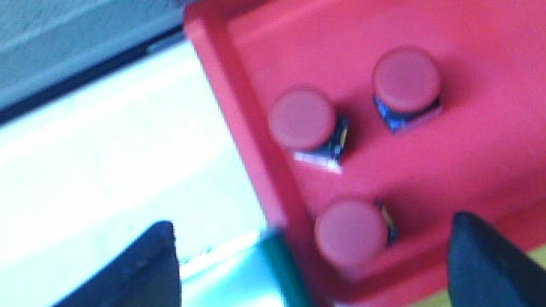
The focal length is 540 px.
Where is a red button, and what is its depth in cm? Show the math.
Position in the image: (405, 76)
Edge pixels: (383, 56), (431, 104)
Span in pixels = sqrt((431 - 383)**2 + (104 - 56)**2) = 68 px
True span ~ 3.8 cm
Distance = focal length * true span / span in pixels = 540 * 3.8 / 68 = 30.2 cm
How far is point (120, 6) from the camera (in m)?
0.331
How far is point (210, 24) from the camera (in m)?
0.388
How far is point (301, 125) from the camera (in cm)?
30.0
